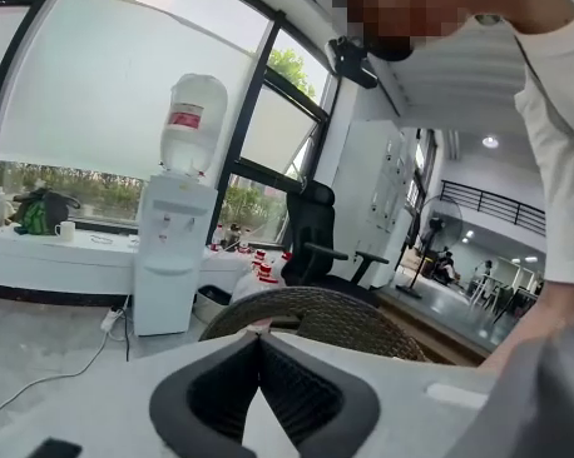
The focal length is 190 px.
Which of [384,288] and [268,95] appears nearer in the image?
[268,95]

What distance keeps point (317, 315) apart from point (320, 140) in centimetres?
186.9

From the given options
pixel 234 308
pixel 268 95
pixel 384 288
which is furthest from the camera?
pixel 384 288

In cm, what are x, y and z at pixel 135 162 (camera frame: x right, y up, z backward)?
(-98.2, 46.8, -97.9)

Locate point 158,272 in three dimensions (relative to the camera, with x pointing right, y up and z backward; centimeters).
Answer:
(-56.7, -19.1, -70.5)

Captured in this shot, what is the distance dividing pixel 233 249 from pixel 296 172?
3.715 ft

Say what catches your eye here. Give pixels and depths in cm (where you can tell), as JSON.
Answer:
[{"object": "black office chair", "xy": [315, 232], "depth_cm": 138.2}, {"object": "white water dispenser", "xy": [169, 253]}]

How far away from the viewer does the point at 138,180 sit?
102.8 cm

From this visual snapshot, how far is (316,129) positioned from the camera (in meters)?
1.936

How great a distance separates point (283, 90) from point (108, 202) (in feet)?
5.482

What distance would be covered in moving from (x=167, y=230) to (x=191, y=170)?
28.3cm

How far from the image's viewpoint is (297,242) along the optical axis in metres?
1.228

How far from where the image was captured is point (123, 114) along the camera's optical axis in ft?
2.716

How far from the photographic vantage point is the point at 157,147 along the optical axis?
1046mm

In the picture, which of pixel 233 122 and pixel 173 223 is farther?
pixel 233 122

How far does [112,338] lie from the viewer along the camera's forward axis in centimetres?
60.7

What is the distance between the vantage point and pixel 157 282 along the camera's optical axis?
28.31 inches

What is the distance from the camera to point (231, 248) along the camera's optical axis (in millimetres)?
1423
